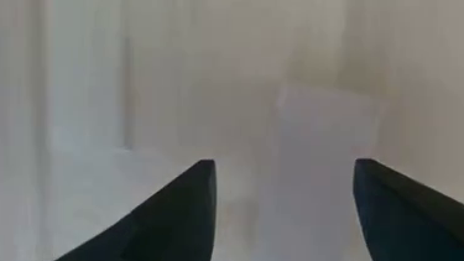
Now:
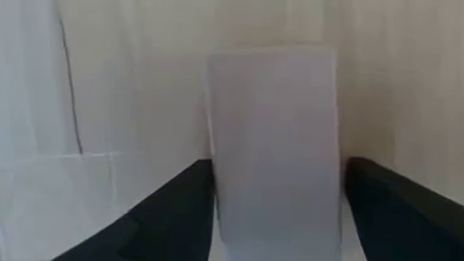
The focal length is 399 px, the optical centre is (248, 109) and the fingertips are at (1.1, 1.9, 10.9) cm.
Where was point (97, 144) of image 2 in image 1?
[146, 144]
